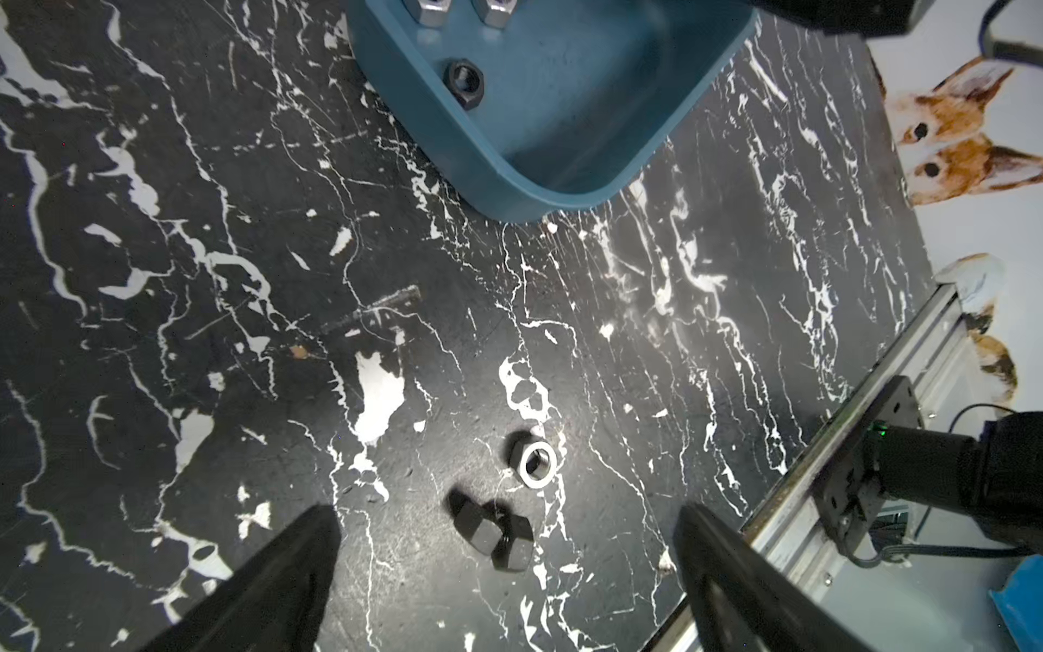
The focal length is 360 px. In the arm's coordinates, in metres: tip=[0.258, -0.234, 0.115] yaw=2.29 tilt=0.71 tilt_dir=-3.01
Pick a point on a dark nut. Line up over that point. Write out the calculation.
Dark nut: pixel (512, 558)
Going straight down, the gripper lands at: (424, 443)
Gap right in the image ≈ 0.040 m
Gap up in the image ≈ -0.052 m
Image right, in the arm's axes = (cos(yaw), sin(yaw)) = (cos(2.29), sin(2.29)) = (-0.659, 0.752)
Image up, in the arm's axes = (-sin(yaw), cos(yaw)) = (-0.752, -0.659)
Move = gap right * image right + gap up * image up = 0.040 * (-0.659, 0.752) + (-0.052) * (-0.752, -0.659) = (0.013, 0.064) m
New position = tip + move = (0.258, -0.234) + (0.013, 0.064) = (0.271, -0.170) m
Distance to move = sqrt(0.013^2 + 0.064^2) = 0.065 m
Already lined up (within 0.02 m)? 0.065 >= 0.02, so no
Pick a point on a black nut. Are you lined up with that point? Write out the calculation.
Black nut: pixel (465, 80)
Going straight down, the gripper lands at: (424, 443)
Gap right in the image ≈ 0.017 m
Gap up in the image ≈ 0.186 m
Image right, in the arm's axes = (cos(yaw), sin(yaw)) = (cos(2.29), sin(2.29)) = (-0.659, 0.752)
Image up, in the arm's axes = (-sin(yaw), cos(yaw)) = (-0.752, -0.659)
Move = gap right * image right + gap up * image up = 0.017 * (-0.659, 0.752) + 0.186 * (-0.752, -0.659) = (-0.151, -0.110) m
New position = tip + move = (0.258, -0.234) + (-0.151, -0.110) = (0.107, -0.344) m
Distance to move = sqrt((-0.151)^2 + (-0.110)^2) = 0.187 m
Lined up (within 0.02 m)? 0.187 >= 0.02, so no
